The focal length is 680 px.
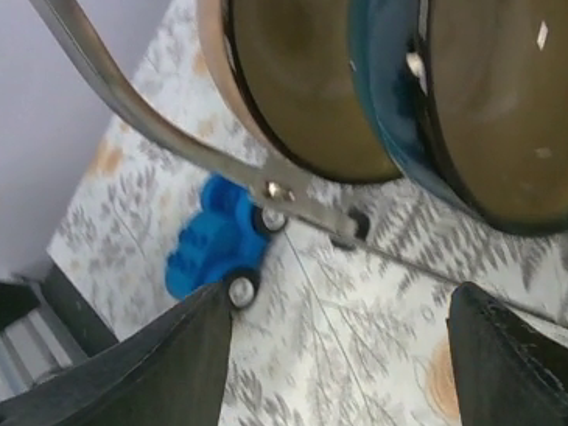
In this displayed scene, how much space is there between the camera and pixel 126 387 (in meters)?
0.090

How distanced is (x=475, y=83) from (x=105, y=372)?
17.0 cm

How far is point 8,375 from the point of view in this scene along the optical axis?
59.6cm

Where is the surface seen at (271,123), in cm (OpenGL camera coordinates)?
(-0.4, 3.0, -22.7)

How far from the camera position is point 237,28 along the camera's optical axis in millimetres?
213

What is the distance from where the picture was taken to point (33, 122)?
25.47 inches

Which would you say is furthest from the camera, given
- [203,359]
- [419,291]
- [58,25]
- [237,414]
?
[237,414]

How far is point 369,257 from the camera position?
34.4 centimetres

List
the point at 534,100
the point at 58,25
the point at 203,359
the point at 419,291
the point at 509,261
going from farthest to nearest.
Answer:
the point at 419,291, the point at 509,261, the point at 58,25, the point at 534,100, the point at 203,359

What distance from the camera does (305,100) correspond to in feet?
0.802

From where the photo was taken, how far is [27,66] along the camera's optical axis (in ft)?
2.069

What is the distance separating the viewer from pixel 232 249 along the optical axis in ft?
1.284

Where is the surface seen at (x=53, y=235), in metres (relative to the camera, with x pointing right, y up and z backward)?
(-0.213, -0.021, -0.646)

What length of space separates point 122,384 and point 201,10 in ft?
0.536

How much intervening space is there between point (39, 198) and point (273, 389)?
39.9 cm

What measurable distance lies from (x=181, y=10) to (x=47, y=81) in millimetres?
142

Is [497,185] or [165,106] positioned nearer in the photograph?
[497,185]

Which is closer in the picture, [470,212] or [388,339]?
[470,212]

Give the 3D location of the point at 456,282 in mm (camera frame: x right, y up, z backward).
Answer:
(78, -31, -298)

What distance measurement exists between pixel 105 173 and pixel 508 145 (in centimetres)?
46.0

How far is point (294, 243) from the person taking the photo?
1.282 ft

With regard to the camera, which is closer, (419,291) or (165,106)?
(419,291)

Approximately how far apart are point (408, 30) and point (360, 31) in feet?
0.084
